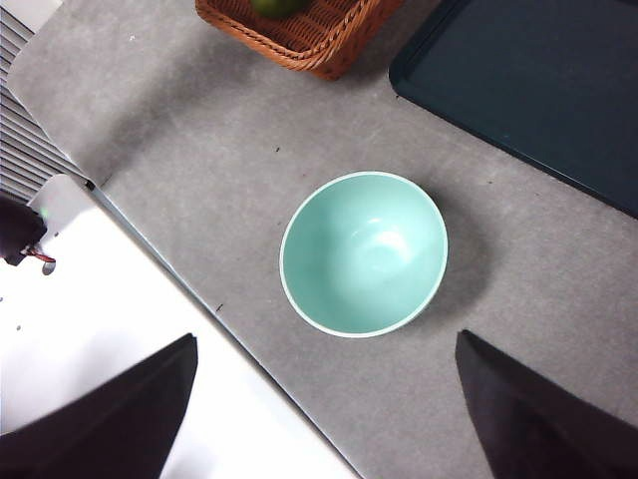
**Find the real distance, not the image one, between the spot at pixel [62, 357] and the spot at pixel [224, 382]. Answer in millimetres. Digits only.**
188

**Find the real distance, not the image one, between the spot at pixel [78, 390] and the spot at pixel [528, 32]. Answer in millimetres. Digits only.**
511

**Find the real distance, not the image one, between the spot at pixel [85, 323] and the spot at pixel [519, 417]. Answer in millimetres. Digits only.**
453

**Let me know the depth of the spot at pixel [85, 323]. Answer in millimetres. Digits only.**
445

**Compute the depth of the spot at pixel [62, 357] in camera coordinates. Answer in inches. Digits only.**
17.4

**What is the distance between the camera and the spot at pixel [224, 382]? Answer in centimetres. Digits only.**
37.1

